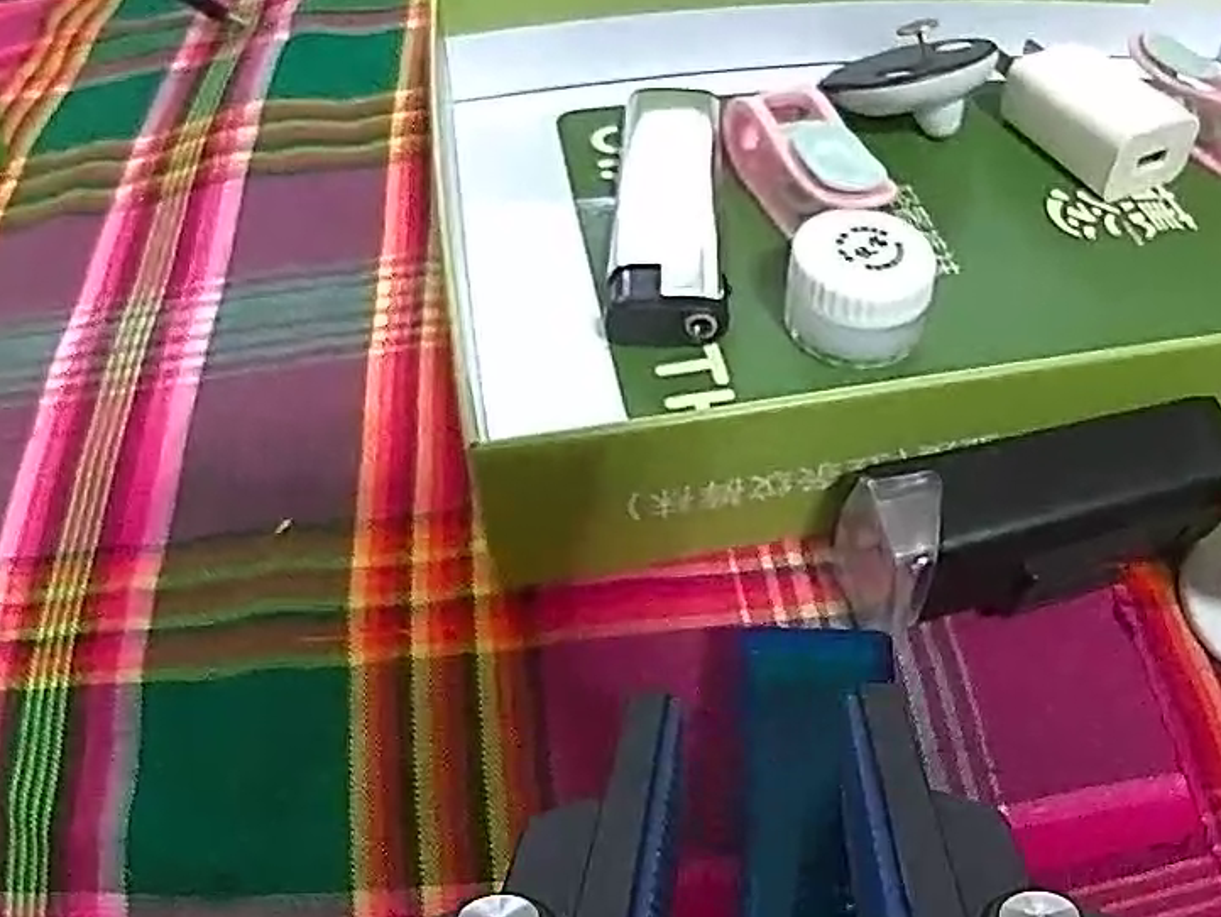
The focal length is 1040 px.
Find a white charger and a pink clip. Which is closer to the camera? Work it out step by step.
White charger: at (1088, 105), depth ≈ 22.9 cm
Pink clip: at (797, 151), depth ≈ 20.4 cm
Depths: 20.4 < 22.9
Answer: pink clip
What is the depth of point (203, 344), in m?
0.19
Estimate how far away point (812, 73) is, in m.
0.26
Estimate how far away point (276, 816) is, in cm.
13.5
